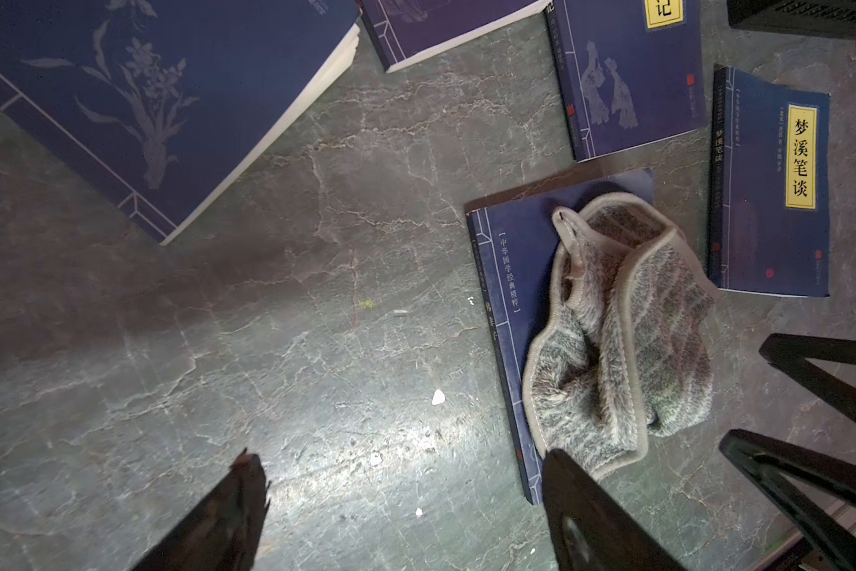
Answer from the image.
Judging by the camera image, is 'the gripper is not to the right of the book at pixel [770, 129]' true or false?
True.

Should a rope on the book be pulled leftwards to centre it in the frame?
Yes.

